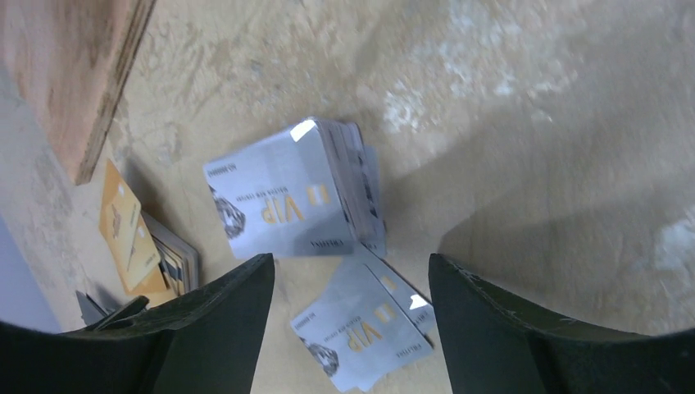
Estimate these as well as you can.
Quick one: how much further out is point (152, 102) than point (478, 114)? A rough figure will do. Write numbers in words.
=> One hundred sixteen millimetres
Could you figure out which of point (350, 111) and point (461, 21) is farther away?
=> Point (350, 111)
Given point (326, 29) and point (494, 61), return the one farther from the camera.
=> Point (326, 29)
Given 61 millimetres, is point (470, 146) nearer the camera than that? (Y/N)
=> N
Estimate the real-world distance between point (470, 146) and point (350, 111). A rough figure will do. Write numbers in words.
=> Fifty-four millimetres
